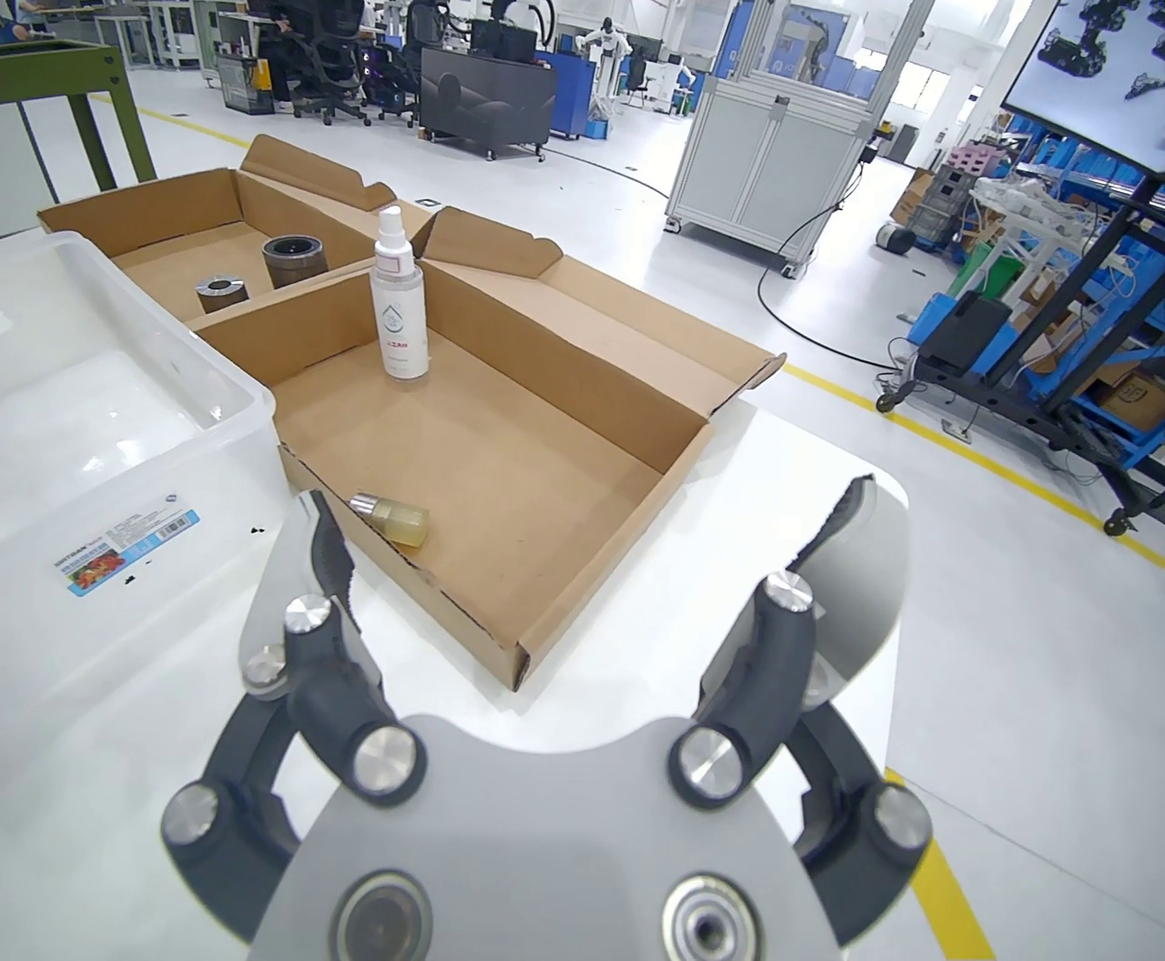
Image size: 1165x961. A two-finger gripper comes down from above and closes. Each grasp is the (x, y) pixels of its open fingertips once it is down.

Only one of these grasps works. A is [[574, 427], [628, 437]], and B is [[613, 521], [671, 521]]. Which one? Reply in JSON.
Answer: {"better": "B", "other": "misses"}

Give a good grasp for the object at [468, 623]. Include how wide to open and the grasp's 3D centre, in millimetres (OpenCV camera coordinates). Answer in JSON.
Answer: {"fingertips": [[570, 559], [595, 637]], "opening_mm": 47, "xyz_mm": [6, 73, 238]}

